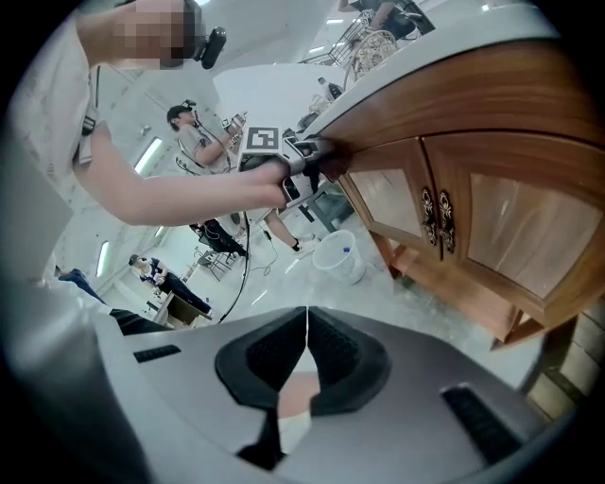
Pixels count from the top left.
<question>Find out if pixel [274, 266] is farther than 200cm from the camera</question>
<answer>no</answer>
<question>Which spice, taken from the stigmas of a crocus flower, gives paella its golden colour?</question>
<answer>Saffron</answer>
<question>Compute the depth of pixel [195, 309] in camera coordinates. (Unit: cm) Roughly is fine. Tell me briefly.</question>
<answer>It's roughly 185cm from the lens.</answer>
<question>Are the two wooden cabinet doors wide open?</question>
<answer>No, they are closed.</answer>
<question>Looking at this photo, what's the depth of pixel [333, 297] in cm? Roughly is fine. Tell me briefly.</question>
<answer>88cm from the camera.</answer>
<question>What's farther from the viewpoint: the spot @ [327, 162] or pixel [271, 267]? Tell me briefly.</question>
<answer>Probably pixel [271, 267].</answer>
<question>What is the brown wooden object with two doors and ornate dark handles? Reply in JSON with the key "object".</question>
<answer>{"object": "cabinet"}</answer>
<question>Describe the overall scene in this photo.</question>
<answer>A fisheye view shows a bright, white-walled indoor space with several people in it. A person in a light top reaches across with a gripper-like device bearing a black-and-white square marker, beside a wooden cabinet with two doors. A whitish bucket stands on the floor in the background, and dark gripper jaws fill the bottom of the view.</answer>
